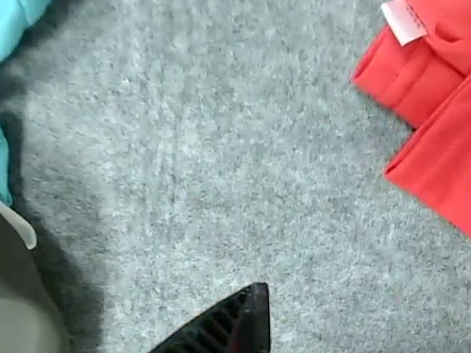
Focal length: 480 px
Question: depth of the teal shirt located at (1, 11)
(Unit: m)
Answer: About 0.151 meters.

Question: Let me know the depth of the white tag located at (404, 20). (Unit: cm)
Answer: About 16.7 centimeters.

